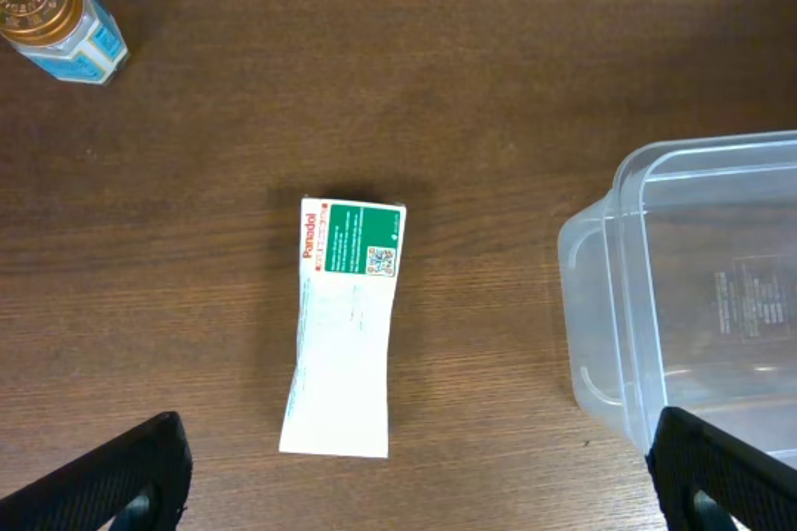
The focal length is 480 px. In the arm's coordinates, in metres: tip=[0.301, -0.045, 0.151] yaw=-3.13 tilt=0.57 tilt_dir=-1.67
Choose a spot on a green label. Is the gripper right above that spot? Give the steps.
Green label: at (362, 227)
Spot straight below the gripper: (402, 362)
Offset right in the picture ≈ -0.021 m
Offset up in the picture ≈ 0.066 m
Picture right, in the arm's axes = (cos(yaw), sin(yaw)) = (cos(-3.13), sin(-3.13)) = (-1.000, -0.012)
Picture up, in the arm's axes = (-sin(yaw), cos(yaw)) = (0.012, -1.000)
Move = offset right · picture right + offset up · picture up = -0.021 · (-1.000, -0.012) + 0.066 · (0.012, -1.000) = (0.022, -0.066) m
Target = tip + move = (0.301, -0.045) + (0.022, -0.066) = (0.323, -0.111) m
Distance to move = √(0.022² + (-0.066)²) = 0.070 m
Lined up (within 0.02 m)? 0.070 ≥ 0.02, so no
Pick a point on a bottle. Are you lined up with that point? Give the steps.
Bottle: at (64, 34)
Spot straight below the gripper: (402, 362)
Offset right in the picture ≈ -0.158 m
Offset up in the picture ≈ 0.151 m
Picture right, in the arm's axes = (cos(yaw), sin(yaw)) = (cos(-3.13), sin(-3.13)) = (-1.000, -0.012)
Picture up, in the arm's axes = (-sin(yaw), cos(yaw)) = (0.012, -1.000)
Move = offset right · picture right + offset up · picture up = -0.158 · (-1.000, -0.012) + 0.151 · (0.012, -1.000) = (0.160, -0.149) m
Target = tip + move = (0.301, -0.045) + (0.160, -0.149) = (0.461, -0.194) m
Distance to move = √(0.160² + (-0.149)²) = 0.219 m
Lined up (within 0.02 m)? 0.219 ≥ 0.02, so no
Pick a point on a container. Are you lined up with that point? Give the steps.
Container: at (726, 258)
Spot straight below the gripper: (402, 362)
Offset right in the picture ≈ 0.187 m
Offset up in the picture ≈ 0.059 m
Picture right, in the arm's axes = (cos(yaw), sin(yaw)) = (cos(-3.13), sin(-3.13)) = (-1.000, -0.012)
Picture up, in the arm's axes = (-sin(yaw), cos(yaw)) = (0.012, -1.000)
Move = offset right · picture right + offset up · picture up = 0.187 · (-1.000, -0.012) + 0.059 · (0.012, -1.000) = (-0.186, -0.061) m
Target = tip + move = (0.301, -0.045) + (-0.186, -0.061) = (0.115, -0.106) m
Distance to move = √((-0.186)² + (-0.061)²) = 0.196 m
Lined up (within 0.02 m)? 0.196 ≥ 0.02, so no
